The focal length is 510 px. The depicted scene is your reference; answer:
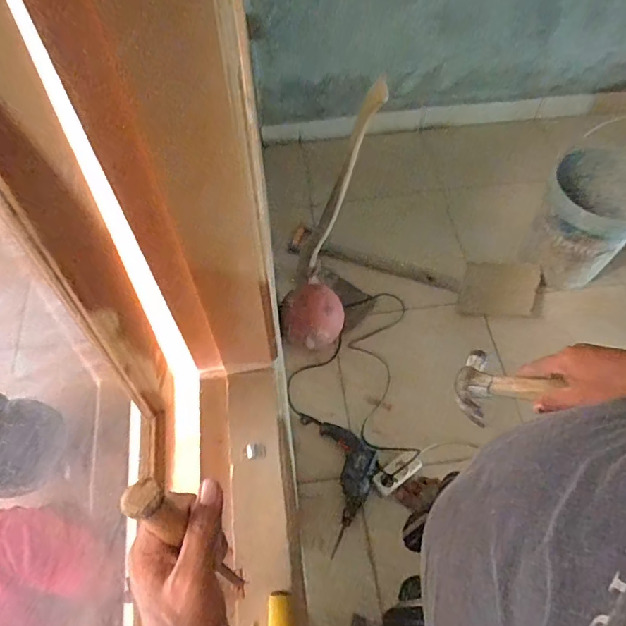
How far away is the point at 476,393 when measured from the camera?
643 mm

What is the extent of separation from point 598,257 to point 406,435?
0.798 m

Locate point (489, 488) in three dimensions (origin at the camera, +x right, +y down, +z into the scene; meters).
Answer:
(0.125, 0.124, 0.358)

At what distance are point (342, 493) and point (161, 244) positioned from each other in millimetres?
1082

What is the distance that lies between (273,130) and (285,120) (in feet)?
0.223

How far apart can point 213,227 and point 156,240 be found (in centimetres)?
4.9

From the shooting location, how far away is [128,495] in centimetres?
34.6

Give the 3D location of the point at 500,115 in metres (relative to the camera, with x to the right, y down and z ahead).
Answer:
(0.815, -0.855, 2.193)

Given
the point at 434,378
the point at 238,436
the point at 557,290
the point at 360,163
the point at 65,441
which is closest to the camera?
the point at 238,436

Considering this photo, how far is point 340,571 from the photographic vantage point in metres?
1.276

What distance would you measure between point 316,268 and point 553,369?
1148 mm

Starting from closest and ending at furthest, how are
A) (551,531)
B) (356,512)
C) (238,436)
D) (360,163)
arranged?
(551,531) → (238,436) → (356,512) → (360,163)

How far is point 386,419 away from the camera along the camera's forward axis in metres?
1.462

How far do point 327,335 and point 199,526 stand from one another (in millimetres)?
1188

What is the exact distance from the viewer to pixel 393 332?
160.5 centimetres

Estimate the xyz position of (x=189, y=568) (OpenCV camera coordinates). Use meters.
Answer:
(-0.087, 0.181, 0.357)

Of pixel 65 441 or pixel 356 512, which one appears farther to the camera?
pixel 356 512

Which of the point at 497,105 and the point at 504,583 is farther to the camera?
the point at 497,105

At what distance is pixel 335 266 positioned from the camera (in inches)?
66.31

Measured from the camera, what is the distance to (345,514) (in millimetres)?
1322

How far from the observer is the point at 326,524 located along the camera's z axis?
4.299 feet

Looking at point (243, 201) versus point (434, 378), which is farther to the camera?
point (434, 378)

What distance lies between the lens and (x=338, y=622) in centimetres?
121.9
